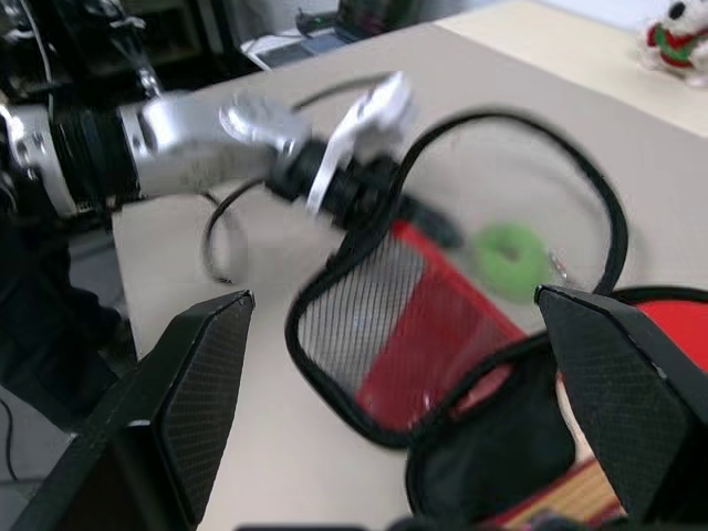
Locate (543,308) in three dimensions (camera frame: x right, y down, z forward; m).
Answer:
(0.047, 0.010, 0.106)

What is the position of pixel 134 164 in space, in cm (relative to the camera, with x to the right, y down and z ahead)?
(-13.8, -6.5, 28.0)

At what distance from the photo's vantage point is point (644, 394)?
2.64 inches

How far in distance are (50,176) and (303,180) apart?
0.522 ft

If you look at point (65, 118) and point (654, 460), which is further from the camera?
point (65, 118)

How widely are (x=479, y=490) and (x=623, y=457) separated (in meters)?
0.193

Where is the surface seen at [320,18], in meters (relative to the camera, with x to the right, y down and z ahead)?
(-0.076, -0.665, 1.166)

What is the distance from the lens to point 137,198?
0.301 meters

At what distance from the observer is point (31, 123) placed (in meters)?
0.258

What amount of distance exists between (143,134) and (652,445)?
0.300m

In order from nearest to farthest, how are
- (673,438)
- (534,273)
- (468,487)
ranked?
(673,438) < (468,487) < (534,273)

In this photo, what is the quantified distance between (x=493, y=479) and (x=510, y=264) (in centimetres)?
15.6

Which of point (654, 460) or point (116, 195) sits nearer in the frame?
point (654, 460)

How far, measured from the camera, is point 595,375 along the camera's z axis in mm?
81

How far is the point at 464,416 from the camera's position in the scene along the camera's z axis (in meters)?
0.265

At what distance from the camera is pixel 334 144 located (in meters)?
0.309

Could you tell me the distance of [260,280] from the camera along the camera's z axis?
354mm

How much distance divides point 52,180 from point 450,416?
0.284 meters

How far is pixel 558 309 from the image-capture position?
0.098 m

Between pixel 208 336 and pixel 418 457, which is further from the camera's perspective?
pixel 418 457

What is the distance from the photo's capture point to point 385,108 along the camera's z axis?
30.3 cm

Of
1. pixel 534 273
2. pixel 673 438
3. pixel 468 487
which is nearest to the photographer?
pixel 673 438
